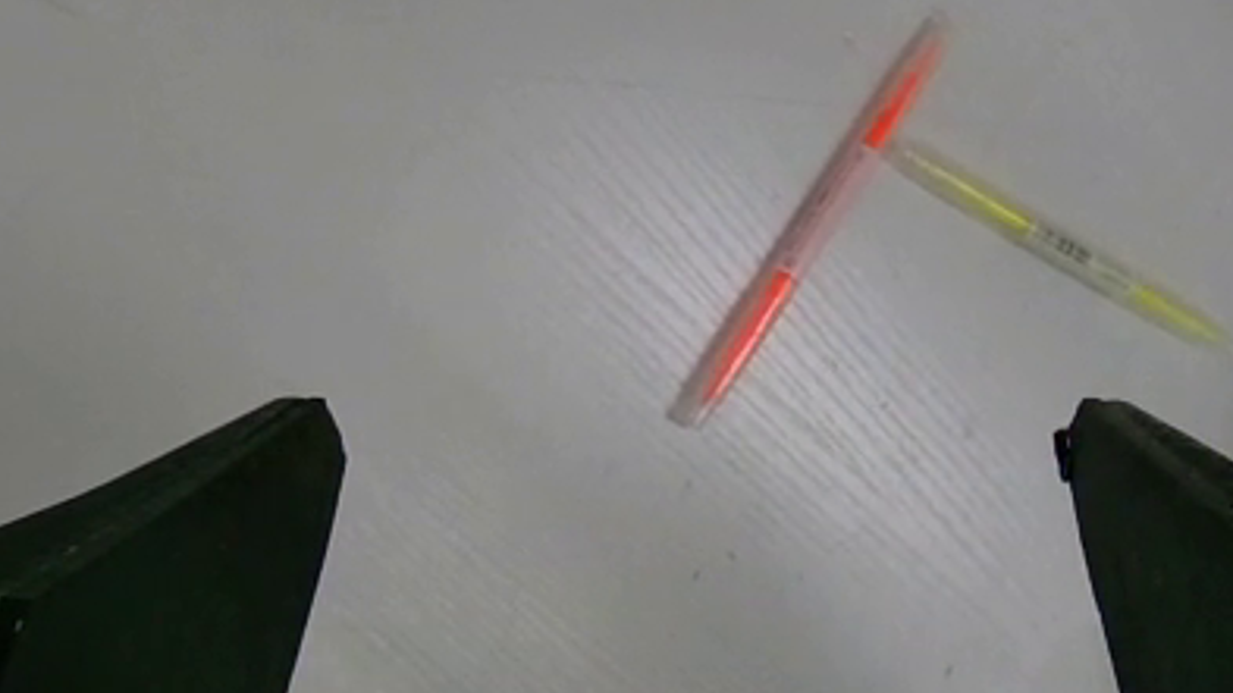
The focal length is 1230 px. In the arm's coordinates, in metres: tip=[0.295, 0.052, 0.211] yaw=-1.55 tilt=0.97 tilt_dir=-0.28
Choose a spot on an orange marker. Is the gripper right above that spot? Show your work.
Orange marker: at (745, 327)
Where the gripper would land: (429, 364)
Gap right in the picture ≈ 0.093 m
Gap up in the picture ≈ 0.009 m
Picture right, in the arm's axes = (cos(yaw), sin(yaw)) = (cos(-1.55), sin(-1.55)) = (0.021, -1.000)
Picture up, in the arm's axes = (-sin(yaw), cos(yaw)) = (1.000, 0.021)
Move = gap right × picture right + gap up × picture up = 0.093 × (0.021, -1.000) + 0.009 × (1.000, 0.021) = (0.011, -0.093) m
Target = tip + move = (0.295, 0.052) + (0.011, -0.093) = (0.306, -0.041) m
Length of the move = √(0.011² + (-0.093)²) = 0.094 m
Lined up (within 0.02 m)? 0.094 ≥ 0.02, so no
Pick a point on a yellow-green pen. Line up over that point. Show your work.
Yellow-green pen: at (923, 164)
Where the gripper would land: (429, 364)
Gap right in the picture ≈ 0.155 m
Gap up in the picture ≈ 0.062 m
Picture right, in the arm's axes = (cos(yaw), sin(yaw)) = (cos(-1.55), sin(-1.55)) = (0.021, -1.000)
Picture up, in the arm's axes = (-sin(yaw), cos(yaw)) = (1.000, 0.021)
Move = gap right × picture right + gap up × picture up = 0.155 × (0.021, -1.000) + 0.062 × (1.000, 0.021) = (0.065, -0.154) m
Target = tip + move = (0.295, 0.052) + (0.065, -0.154) = (0.360, -0.102) m
Length of the move = √(0.065² + (-0.154)²) = 0.167 m
Lined up before the move (within 0.02 m)? 0.167 ≥ 0.02, so no
